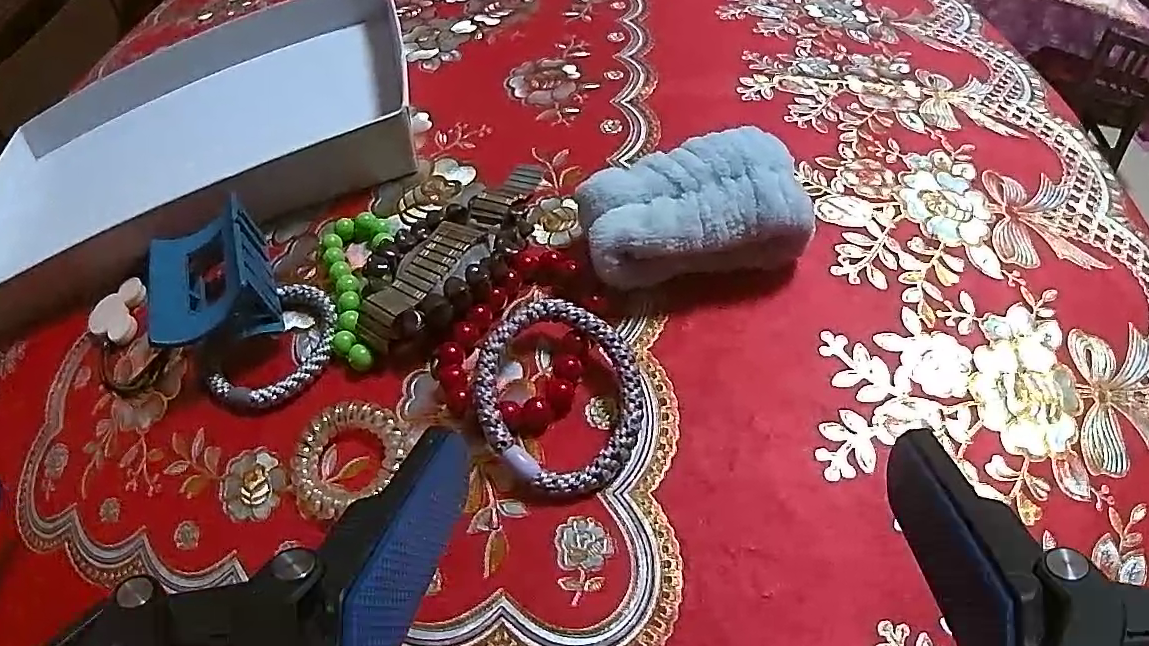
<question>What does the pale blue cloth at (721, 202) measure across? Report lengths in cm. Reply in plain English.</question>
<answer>Roughly 5 centimeters.</answer>
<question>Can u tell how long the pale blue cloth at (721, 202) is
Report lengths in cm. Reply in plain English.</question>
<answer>8 centimeters or so.</answer>
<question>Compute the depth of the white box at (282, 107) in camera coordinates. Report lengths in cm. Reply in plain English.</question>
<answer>About 31 centimeters.</answer>
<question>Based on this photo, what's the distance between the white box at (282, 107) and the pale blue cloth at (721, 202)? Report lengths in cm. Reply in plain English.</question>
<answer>Roughly 28 centimeters in a straight line.</answer>
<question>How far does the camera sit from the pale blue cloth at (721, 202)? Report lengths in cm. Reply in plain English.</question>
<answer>Roughly 21 centimeters from the viewpoint.</answer>
